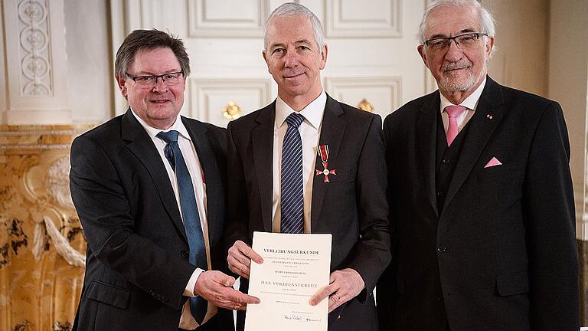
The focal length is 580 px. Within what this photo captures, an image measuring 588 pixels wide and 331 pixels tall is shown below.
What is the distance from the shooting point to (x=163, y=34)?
6.31 ft

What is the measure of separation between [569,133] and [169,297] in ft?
8.58

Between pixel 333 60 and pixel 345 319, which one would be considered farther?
pixel 333 60

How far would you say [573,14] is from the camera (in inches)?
135

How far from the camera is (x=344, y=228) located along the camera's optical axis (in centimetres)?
183

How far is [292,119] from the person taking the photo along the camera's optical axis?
187 centimetres

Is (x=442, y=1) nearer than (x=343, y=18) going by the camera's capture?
Yes

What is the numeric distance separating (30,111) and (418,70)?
7.79 ft

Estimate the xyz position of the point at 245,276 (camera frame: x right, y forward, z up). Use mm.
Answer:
(-146, 1747, -332)

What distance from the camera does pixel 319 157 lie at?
1834 mm

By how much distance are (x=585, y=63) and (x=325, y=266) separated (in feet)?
7.98

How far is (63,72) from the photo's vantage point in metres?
3.25

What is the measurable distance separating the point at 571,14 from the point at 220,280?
2.79 meters

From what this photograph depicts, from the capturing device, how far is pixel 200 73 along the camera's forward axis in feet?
11.8

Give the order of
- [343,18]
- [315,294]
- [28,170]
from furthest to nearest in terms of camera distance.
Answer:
[343,18] → [28,170] → [315,294]

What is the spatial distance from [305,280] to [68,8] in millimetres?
2622

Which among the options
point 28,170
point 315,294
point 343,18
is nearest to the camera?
point 315,294

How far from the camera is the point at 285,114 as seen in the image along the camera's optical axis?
189 cm

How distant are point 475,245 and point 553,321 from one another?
31 cm

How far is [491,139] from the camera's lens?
1.81m

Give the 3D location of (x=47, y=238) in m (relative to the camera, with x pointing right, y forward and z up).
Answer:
(-1.35, 3.18, -0.40)

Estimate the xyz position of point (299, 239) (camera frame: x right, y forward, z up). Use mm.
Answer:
(17, 1675, -212)
